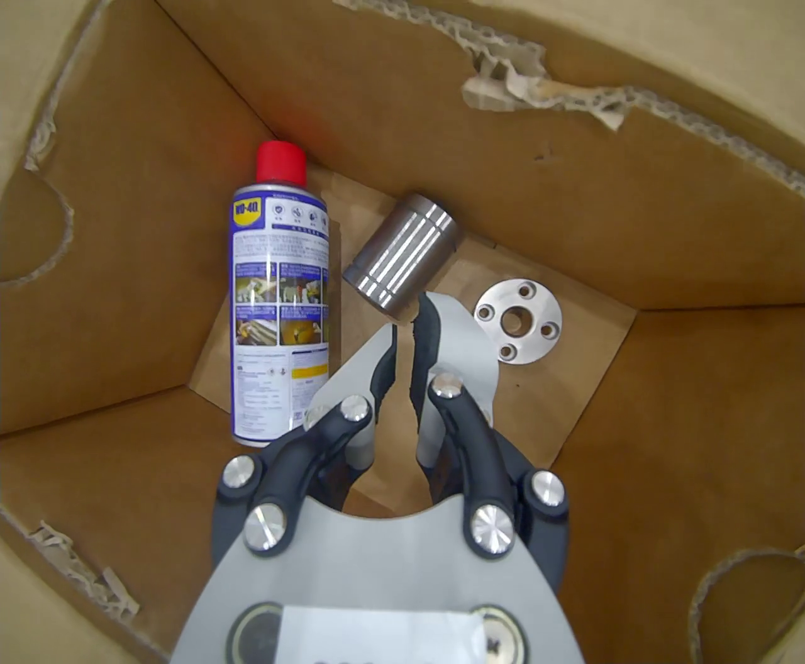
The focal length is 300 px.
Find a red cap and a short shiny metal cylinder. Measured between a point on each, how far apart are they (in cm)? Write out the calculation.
Red cap: at (282, 163), depth: about 19.4 cm
Short shiny metal cylinder: at (403, 260), depth: about 18.3 cm
Offset in the image plane: about 10.3 cm
Depth offset = 19.4 - 18.3 = 1.1 cm
Distance = sqrt(offset in the image plane^2 + depth offset^2) = sqrt(10.3^2 + 1.1^2) = 10.4 cm
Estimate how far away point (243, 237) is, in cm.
17.7
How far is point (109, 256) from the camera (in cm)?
15.3
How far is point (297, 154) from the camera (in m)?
0.199
